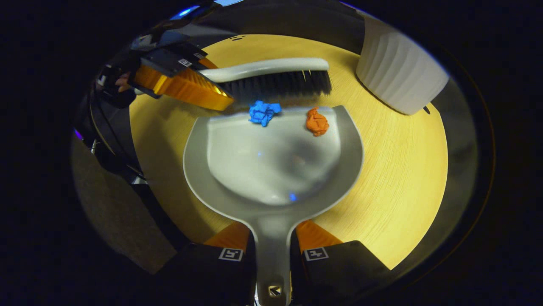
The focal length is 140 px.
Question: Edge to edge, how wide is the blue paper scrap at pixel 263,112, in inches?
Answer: It measures about 1.4 inches.

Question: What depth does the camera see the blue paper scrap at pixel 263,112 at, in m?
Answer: It's roughly 0.172 metres from the lens.

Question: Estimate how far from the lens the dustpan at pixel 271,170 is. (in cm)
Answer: It's roughly 17.3 centimetres from the lens.

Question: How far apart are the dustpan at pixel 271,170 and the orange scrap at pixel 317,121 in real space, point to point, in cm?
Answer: That's roughly 9.5 centimetres.

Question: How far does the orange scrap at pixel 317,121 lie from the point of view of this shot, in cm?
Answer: The orange scrap at pixel 317,121 sits about 16.8 centimetres away.

